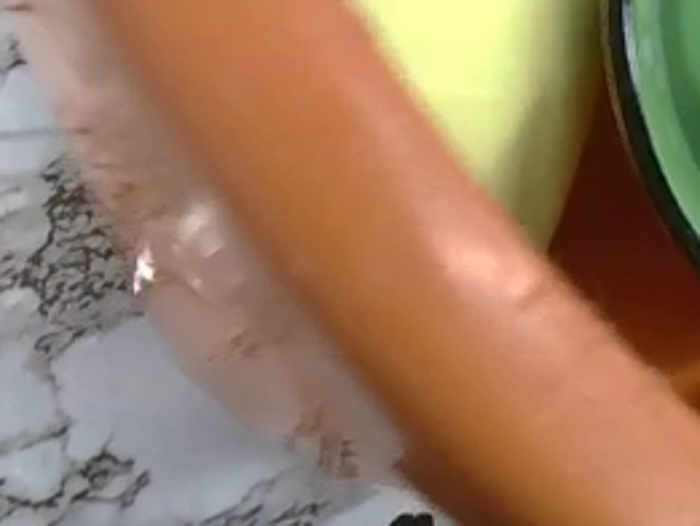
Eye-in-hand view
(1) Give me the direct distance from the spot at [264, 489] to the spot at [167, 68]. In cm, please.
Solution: 15.2cm
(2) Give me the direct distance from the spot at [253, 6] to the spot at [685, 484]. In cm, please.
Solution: 4.3cm
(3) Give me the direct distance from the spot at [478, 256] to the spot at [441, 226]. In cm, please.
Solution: 0.3cm
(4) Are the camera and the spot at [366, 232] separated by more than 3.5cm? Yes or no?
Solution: Yes
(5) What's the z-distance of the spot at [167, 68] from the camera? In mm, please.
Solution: 74mm
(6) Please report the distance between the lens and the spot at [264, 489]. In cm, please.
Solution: 21.4cm
